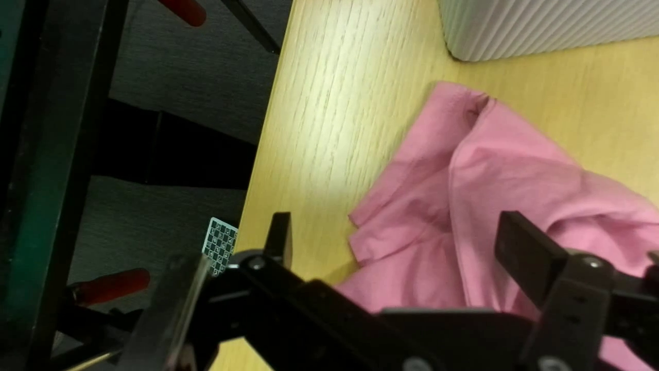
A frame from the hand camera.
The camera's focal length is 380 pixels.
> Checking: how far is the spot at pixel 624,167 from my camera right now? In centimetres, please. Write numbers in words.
twenty-two centimetres
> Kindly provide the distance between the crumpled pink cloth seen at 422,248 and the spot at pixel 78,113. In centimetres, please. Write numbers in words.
twenty-one centimetres
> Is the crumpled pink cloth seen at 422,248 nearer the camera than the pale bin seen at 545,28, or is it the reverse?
the pale bin
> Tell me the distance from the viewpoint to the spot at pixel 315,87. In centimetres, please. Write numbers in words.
twenty-six centimetres
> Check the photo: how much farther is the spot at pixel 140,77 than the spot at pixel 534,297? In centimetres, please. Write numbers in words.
one hundred centimetres
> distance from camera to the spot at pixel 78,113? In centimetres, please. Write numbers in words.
twenty centimetres
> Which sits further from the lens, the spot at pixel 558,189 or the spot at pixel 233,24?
the spot at pixel 233,24
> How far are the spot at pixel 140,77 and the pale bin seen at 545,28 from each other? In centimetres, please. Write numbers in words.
one hundred nineteen centimetres
